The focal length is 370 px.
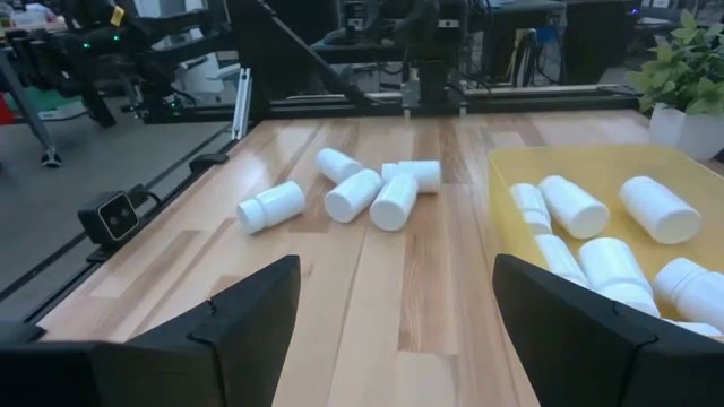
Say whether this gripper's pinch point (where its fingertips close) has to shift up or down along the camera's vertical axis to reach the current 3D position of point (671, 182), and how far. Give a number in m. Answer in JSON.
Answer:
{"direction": "up", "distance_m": 0.042}

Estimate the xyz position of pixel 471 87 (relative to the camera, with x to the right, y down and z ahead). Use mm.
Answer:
(229, -251, 779)

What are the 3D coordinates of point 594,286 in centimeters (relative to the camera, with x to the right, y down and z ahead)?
(17.1, 6.0, 27.0)

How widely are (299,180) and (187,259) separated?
0.629ft

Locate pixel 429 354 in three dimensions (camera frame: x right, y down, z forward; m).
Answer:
(0.048, 0.108, 0.266)

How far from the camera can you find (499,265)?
10.2cm

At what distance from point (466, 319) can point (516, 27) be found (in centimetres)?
107.1

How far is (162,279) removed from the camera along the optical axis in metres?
0.356

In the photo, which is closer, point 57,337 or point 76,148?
point 57,337

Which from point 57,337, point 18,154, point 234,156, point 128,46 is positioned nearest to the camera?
point 57,337

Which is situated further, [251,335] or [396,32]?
[396,32]

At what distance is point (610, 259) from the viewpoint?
0.917 feet

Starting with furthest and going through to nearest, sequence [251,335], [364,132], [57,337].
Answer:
[364,132] > [57,337] > [251,335]

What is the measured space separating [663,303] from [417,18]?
1.400 ft

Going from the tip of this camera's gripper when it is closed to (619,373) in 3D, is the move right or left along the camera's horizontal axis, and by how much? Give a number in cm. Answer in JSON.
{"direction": "right", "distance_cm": 3.1}

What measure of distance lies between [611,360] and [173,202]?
0.520 meters

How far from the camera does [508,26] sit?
1.083 metres

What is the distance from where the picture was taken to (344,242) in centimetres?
38.8

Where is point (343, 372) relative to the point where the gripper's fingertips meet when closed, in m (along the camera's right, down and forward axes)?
(-0.025, 0.100, 0.149)

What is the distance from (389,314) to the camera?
0.987ft

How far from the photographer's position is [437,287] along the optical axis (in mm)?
322

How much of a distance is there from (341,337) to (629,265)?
22.4cm

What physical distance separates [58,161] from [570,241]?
10.568 ft

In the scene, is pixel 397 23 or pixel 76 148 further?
pixel 76 148

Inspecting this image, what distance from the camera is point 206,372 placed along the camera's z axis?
0.186ft

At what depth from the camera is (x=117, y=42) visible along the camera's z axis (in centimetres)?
70.7

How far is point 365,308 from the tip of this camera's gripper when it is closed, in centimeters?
21.1
